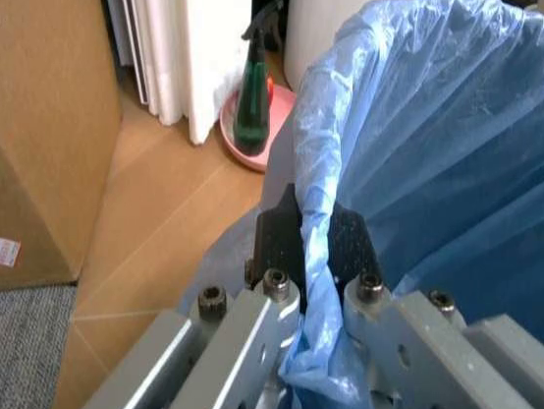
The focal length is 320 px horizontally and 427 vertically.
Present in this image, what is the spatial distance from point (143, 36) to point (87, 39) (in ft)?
0.363

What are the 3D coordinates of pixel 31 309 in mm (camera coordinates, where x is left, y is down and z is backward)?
(368, 120, -491)

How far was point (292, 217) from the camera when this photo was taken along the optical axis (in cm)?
11.2

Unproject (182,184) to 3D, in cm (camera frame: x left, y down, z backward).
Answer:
(18.0, -3.0, -64.4)

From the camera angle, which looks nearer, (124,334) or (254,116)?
(124,334)

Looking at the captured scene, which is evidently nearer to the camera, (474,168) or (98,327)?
(474,168)

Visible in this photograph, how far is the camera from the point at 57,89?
44.9cm

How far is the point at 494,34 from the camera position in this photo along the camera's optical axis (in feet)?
0.504

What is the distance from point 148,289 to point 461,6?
515 millimetres

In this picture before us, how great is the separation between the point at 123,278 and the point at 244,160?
28.5cm

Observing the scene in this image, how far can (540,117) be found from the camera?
0.174 m

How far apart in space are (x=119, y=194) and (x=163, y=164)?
0.315ft

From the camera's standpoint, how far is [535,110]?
0.569 ft

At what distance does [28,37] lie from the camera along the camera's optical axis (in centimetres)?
38.7

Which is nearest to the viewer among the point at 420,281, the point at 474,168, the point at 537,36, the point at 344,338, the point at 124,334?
the point at 344,338

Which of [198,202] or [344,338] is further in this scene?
[198,202]

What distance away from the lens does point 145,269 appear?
547mm

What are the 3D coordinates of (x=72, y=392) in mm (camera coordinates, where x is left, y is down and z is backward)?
(280, 198, -447)

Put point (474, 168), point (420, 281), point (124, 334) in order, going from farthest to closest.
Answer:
point (124, 334), point (420, 281), point (474, 168)

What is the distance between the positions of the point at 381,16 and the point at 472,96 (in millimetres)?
80

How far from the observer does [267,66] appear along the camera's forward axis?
0.878 meters

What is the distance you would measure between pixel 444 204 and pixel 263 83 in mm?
462

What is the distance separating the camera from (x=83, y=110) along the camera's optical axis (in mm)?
521
